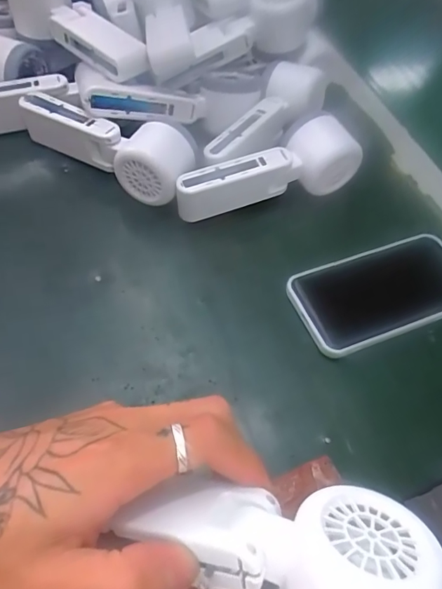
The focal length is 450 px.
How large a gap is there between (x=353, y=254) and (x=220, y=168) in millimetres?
130

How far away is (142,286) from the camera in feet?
1.12

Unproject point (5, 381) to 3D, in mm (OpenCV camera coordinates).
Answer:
(-142, 58, 295)

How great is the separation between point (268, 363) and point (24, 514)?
18.9 centimetres

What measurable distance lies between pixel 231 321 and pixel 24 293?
15.5cm

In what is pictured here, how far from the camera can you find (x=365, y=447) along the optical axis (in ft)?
0.93

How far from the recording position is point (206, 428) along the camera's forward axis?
0.649ft

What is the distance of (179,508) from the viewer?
0.20 metres

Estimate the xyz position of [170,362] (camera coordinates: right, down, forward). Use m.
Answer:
(-0.035, 0.047, 0.311)

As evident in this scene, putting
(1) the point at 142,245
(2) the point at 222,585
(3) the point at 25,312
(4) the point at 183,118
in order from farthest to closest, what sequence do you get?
(4) the point at 183,118, (1) the point at 142,245, (3) the point at 25,312, (2) the point at 222,585

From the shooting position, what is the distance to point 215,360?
317 millimetres

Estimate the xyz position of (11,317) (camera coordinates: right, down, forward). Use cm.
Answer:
(-15.0, 1.6, 32.1)

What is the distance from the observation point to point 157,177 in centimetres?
36.0

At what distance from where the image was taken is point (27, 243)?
0.36 m

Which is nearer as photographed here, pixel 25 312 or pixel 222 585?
pixel 222 585

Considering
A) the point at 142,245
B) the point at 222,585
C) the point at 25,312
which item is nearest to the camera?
the point at 222,585

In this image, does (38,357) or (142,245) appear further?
(142,245)

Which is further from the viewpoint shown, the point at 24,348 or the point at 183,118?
the point at 183,118

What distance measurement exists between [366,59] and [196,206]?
1.07 m

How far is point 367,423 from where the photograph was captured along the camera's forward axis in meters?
0.30

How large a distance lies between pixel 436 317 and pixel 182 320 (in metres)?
0.19

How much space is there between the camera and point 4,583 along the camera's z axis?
16.4 cm

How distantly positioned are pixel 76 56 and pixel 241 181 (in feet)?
0.65
